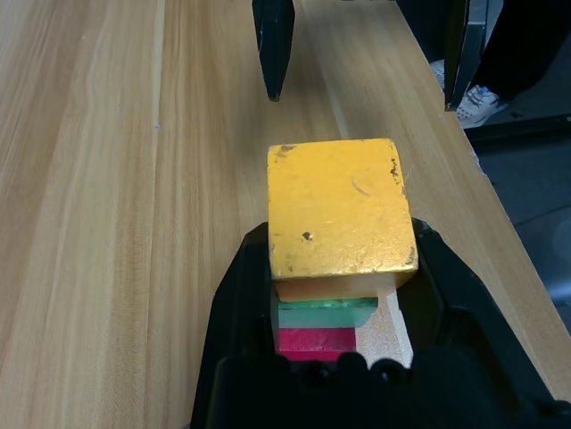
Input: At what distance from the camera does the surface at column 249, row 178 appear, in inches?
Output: Roughly 9.7 in.
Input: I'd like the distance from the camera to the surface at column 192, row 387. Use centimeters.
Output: Roughly 18.5 cm.
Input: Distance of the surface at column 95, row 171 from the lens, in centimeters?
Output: Roughly 25.5 cm.
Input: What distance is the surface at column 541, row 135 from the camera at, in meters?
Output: Roughly 1.076 m.
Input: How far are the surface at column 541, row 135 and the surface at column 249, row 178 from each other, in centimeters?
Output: Roughly 118.1 cm.
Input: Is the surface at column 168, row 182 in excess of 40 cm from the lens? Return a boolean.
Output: False
